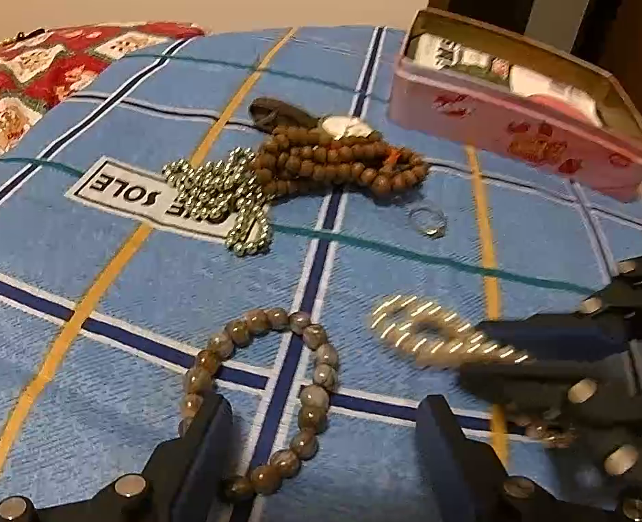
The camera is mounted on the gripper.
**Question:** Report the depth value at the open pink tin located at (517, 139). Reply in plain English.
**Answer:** The camera is separated from the open pink tin located at (517, 139) by 0.250 m.

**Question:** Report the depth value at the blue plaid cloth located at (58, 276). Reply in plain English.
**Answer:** The camera is separated from the blue plaid cloth located at (58, 276) by 0.144 m.

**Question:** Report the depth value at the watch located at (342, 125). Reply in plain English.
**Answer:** The camera is separated from the watch located at (342, 125) by 0.241 m.

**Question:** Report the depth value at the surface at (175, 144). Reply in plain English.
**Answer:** The camera is separated from the surface at (175, 144) by 0.220 m.

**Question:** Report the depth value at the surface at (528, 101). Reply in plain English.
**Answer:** The camera is separated from the surface at (528, 101) by 0.229 m.

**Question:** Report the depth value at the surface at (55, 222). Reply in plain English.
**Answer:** The camera is separated from the surface at (55, 222) by 0.160 m.

